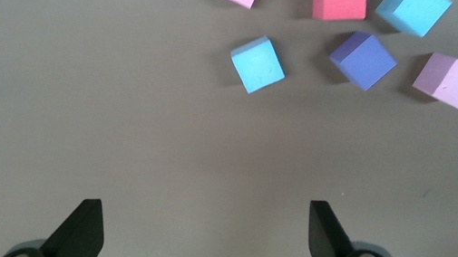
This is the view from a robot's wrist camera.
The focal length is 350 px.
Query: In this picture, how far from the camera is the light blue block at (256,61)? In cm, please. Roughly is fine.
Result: 51 cm
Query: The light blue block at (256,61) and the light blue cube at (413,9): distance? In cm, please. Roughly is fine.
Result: 23 cm
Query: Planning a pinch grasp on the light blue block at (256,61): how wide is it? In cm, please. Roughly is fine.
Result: 6 cm
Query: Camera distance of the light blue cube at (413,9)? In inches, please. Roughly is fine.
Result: 20 in
